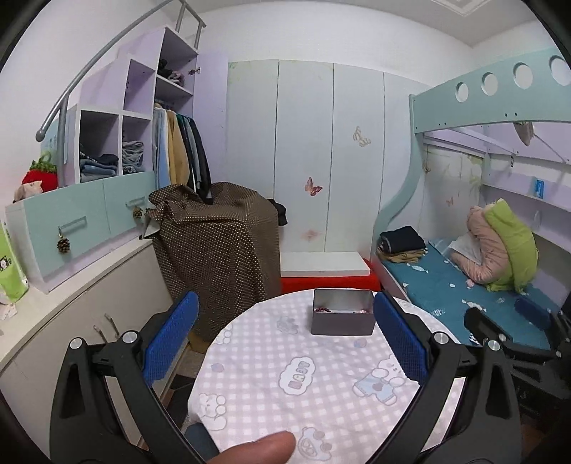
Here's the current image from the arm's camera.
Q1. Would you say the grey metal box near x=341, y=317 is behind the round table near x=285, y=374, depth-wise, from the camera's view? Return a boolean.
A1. true

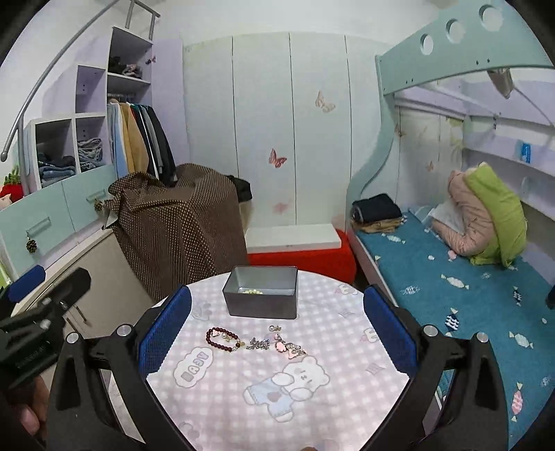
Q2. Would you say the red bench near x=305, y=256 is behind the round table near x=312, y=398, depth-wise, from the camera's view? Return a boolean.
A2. true

